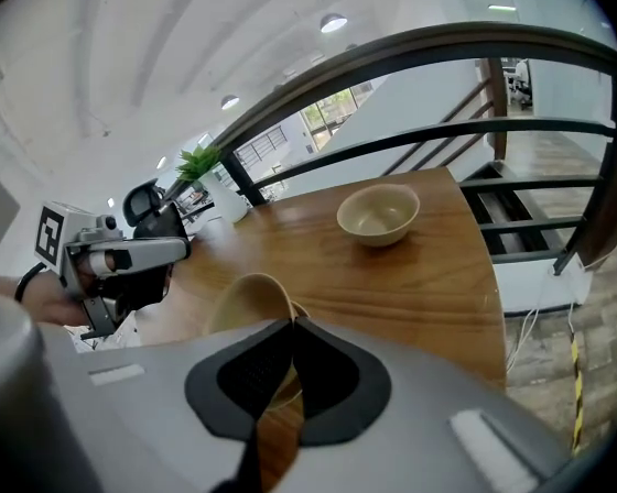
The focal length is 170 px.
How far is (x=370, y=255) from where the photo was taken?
24.1 cm

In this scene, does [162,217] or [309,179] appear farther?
[309,179]

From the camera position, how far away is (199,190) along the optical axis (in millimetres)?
4864

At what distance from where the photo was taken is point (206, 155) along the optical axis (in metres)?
0.43

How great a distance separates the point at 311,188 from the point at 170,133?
17.396 ft

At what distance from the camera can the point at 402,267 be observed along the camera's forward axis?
205 mm

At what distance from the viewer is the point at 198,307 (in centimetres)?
33.8

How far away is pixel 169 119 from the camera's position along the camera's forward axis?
3.23m

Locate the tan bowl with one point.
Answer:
[240,298]

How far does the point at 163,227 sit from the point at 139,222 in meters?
0.22

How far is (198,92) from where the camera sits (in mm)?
3263

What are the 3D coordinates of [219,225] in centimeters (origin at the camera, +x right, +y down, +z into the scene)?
(-39.8, -9.4, 68.9)

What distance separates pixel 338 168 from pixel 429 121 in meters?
1.17

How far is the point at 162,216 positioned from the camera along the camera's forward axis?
805 millimetres

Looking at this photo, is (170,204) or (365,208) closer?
(365,208)

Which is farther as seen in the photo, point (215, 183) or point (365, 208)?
point (215, 183)

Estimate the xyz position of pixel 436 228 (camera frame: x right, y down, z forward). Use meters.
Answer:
(0.190, -0.024, 0.216)

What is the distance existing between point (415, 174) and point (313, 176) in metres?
2.12
